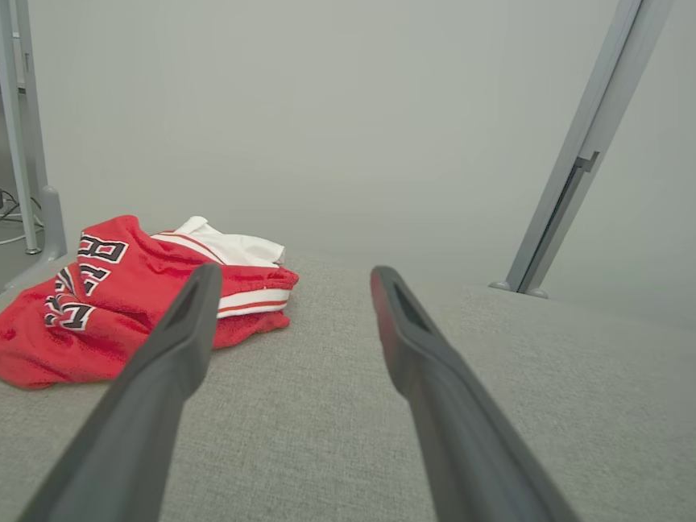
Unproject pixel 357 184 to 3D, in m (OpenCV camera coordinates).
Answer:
(0.015, -0.139, 0.713)

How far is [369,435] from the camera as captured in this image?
24.4cm

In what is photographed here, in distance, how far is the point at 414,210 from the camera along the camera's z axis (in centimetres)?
72.6

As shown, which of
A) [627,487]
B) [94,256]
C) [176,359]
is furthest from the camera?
[94,256]

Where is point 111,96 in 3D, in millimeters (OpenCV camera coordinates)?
(-442, -310, 678)

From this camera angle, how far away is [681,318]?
76.7cm

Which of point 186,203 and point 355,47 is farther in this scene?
point 186,203

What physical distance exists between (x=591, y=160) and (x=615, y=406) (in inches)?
19.15

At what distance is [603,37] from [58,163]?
997 millimetres

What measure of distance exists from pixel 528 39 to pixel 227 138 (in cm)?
50.8

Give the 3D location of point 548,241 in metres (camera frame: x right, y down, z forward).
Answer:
(0.354, -0.036, 0.739)

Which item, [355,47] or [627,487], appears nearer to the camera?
[627,487]

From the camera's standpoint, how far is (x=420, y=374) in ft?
0.25

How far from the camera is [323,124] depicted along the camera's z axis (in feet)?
2.21

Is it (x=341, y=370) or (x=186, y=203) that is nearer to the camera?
(x=341, y=370)

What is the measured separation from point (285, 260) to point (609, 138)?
55.8cm

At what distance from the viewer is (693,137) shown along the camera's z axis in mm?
633

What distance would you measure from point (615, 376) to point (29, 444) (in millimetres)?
421

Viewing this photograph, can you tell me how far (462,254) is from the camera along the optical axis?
0.75 m

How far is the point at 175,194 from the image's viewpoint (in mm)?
753

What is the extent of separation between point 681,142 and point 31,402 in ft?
2.84

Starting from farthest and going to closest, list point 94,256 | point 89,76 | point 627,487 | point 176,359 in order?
point 89,76
point 94,256
point 627,487
point 176,359

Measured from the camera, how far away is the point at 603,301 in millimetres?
768
